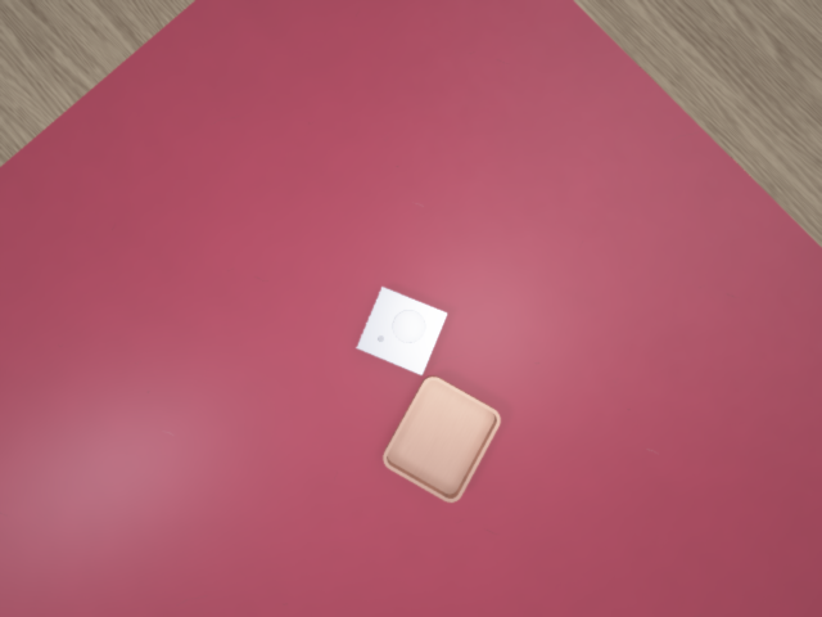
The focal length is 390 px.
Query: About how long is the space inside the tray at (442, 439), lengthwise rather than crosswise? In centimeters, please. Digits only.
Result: 8
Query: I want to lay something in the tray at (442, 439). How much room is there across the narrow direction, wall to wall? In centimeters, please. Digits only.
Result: 7
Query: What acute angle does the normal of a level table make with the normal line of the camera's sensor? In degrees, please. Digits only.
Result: 4
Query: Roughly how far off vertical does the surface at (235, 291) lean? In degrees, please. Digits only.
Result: 90
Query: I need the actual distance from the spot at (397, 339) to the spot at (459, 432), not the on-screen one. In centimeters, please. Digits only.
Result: 10
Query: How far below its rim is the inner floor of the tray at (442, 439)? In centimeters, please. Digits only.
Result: 1
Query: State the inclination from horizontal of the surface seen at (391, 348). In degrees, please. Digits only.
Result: 0
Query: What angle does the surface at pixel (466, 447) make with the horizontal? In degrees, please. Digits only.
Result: 0
